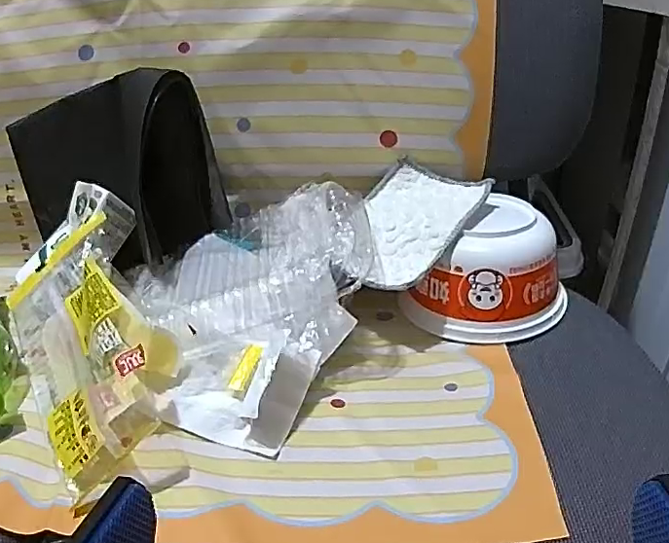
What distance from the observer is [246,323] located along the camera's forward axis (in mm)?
394

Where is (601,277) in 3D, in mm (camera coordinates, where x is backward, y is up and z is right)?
(-736, -5, 349)

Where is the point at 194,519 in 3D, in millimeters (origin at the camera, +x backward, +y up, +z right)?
(-298, -131, -78)

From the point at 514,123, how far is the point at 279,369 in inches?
11.41

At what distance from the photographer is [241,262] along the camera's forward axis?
1.402 feet

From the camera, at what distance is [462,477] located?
325 millimetres

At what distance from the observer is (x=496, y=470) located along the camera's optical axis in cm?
32.6

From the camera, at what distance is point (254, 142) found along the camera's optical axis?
49.4cm

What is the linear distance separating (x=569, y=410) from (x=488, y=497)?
9.4 centimetres

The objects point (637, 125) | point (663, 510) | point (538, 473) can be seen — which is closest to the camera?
point (663, 510)

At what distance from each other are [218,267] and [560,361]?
255 mm

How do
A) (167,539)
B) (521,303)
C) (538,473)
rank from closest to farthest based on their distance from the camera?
(167,539), (538,473), (521,303)

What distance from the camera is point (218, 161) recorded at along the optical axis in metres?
0.501

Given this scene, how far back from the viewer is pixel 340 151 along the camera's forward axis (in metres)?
0.499

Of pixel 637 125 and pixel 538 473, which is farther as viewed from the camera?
pixel 637 125

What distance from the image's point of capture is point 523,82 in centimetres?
47.3

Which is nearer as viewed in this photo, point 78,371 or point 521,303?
point 78,371

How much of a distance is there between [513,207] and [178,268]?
260 millimetres

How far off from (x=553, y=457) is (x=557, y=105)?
302mm

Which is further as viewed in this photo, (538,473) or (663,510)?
(538,473)

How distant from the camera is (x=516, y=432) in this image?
35.2cm

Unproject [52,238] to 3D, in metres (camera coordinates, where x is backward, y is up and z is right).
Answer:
(-0.475, 0.031, -0.242)

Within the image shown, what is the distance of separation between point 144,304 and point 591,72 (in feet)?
1.354
